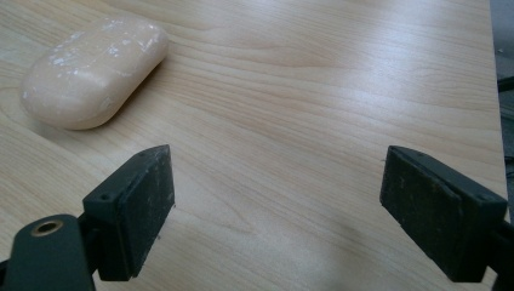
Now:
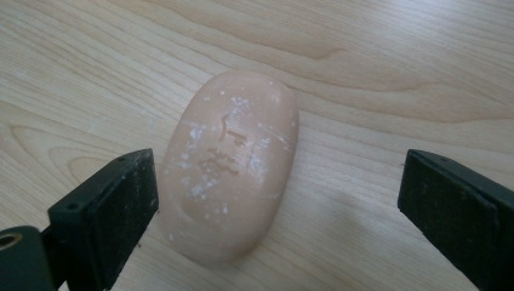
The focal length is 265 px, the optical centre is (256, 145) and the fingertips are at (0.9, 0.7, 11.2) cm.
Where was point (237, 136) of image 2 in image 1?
[105, 37]
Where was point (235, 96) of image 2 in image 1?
[115, 19]
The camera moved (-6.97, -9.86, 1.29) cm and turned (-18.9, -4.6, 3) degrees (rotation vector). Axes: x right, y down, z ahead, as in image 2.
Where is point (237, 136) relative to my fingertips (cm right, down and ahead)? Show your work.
Same point in image 1: (105, 37)
Lens distortion: small
Corrected for the turn = (105, 37) rotated by (18.9, 4.6, -3) degrees = (95, -67)
Shift in y = -67 - 136 = -203 px
Pixels from centre = -67 - 145 = -212 px
Depth = (focal length * move down - pixels from centre * move ahead) / shift = (265 * (-9.86) - (-212) * 1.29) / (-203) = (-2612.9 - (-273.48)) / (-203) = -2339.42 / (-203) = 11.5 cm
Right of the camera = (x - centre x) * depth / focal length = (237 - 256) * 11.5 / 265 = -0.8 cm
Down from the camera = (y - centre y) * depth / focal length = (136 - 145) * 11.5 / 265 = -0.4 cm
Offset = (right, down, depth) - fingertips = (-0.8, -0.4, 11.5) - (0.9, 0.7, 11.2) = (-1.7, -1.1, 0.3) cm
Between the fingers? maybe
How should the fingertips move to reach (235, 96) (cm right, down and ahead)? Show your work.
Same point in image 1: (115, 19)
Lens distortion: small
Corrected for the turn = (115, 19) rotated by (18.9, 4.6, -3) degrees = (101, -94)
Shift in y = -94 - 96 = -190 px
Pixels from centre = -94 - 145 = -239 px
Depth = (focal length * move down - pixels from centre * move ahead) / shift = (265 * (-9.86) - (-239) * 1.29) / (-190) = (-2612.9 - (-308.31)) / (-190) = -2304.59 / (-190) = 12.1 cm
Right of the camera = (x - centre x) * depth / focal length = (235 - 256) * 12.1 / 265 = -1.0 cm
Down from the camera = (y - centre y) * depth / focal length = (96 - 145) * 12.1 / 265 = -2.2 cm
Offset = (right, down, depth) - fingertips = (-1.0, -2.2, 12.1) - (0.9, 0.7, 11.2) = (-1.9, -2.9, 0.9) cm
Between the fingers? no
